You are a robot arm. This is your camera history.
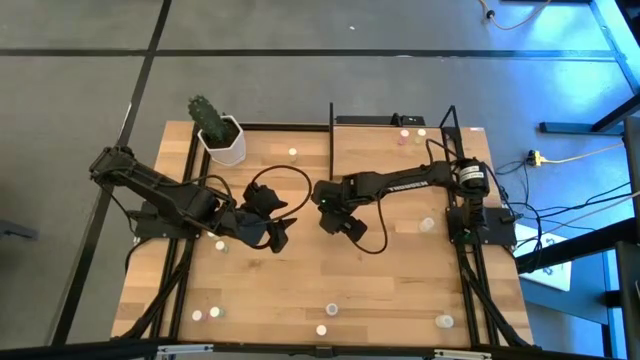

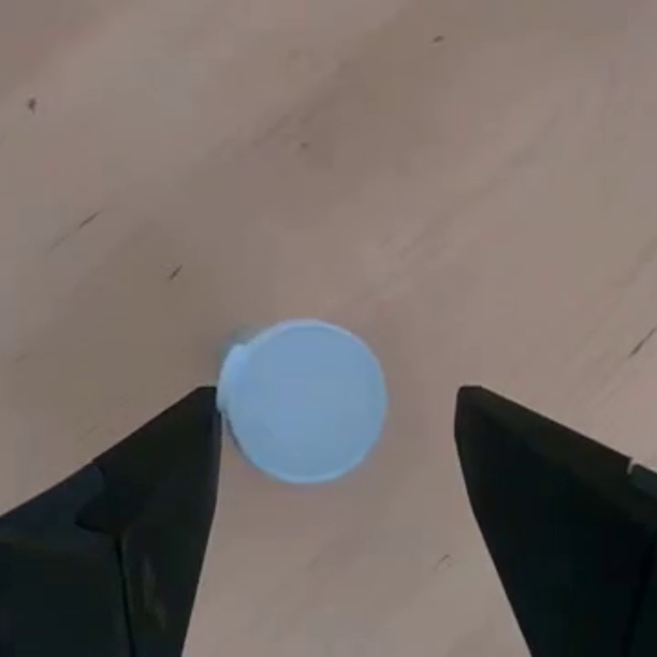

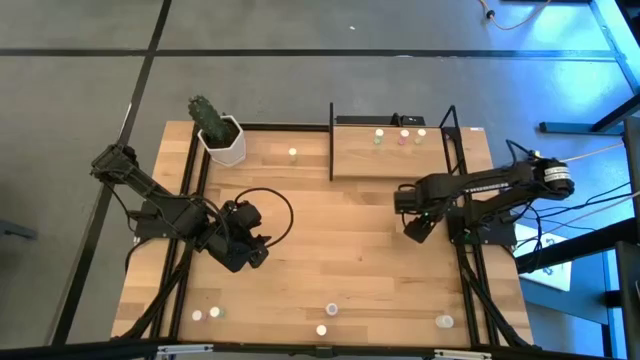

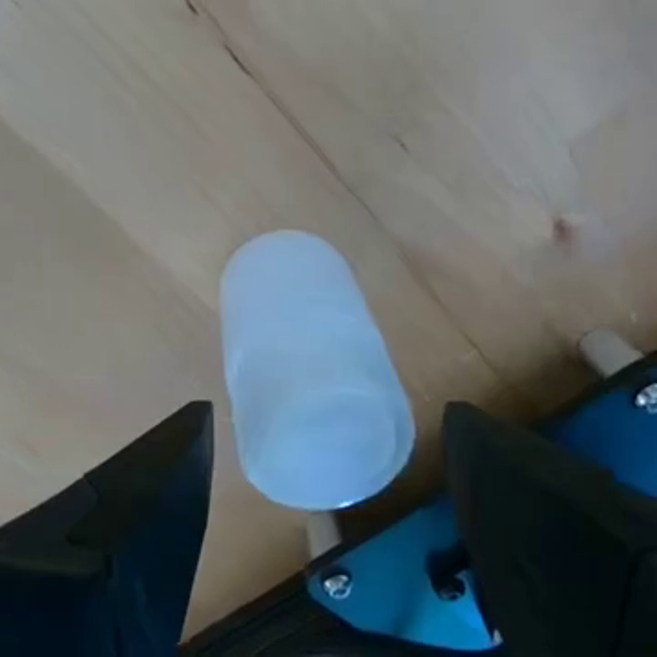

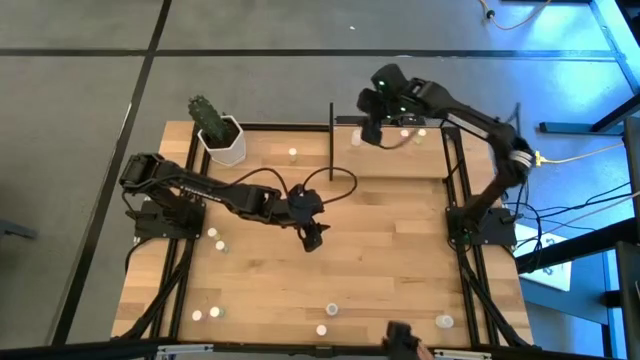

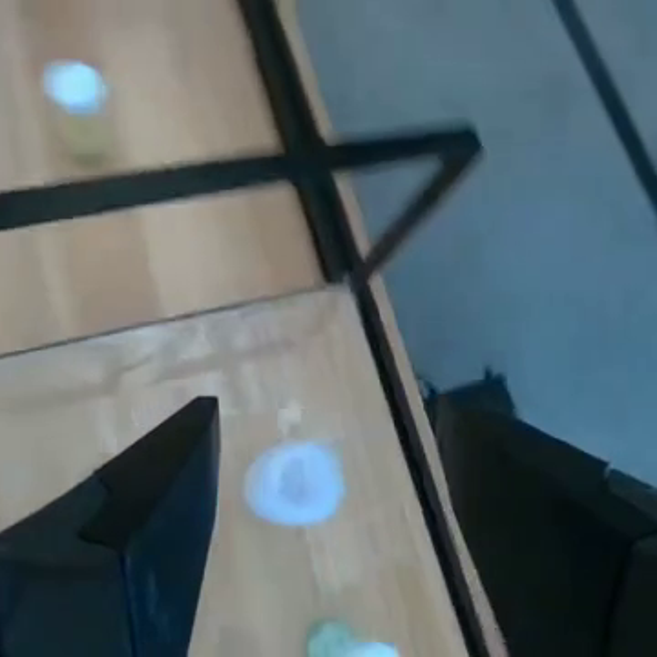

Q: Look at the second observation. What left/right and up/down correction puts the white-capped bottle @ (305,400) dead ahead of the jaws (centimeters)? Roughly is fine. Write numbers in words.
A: left: one centimetre, then up: one centimetre
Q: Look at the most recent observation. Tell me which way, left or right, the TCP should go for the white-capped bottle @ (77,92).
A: left
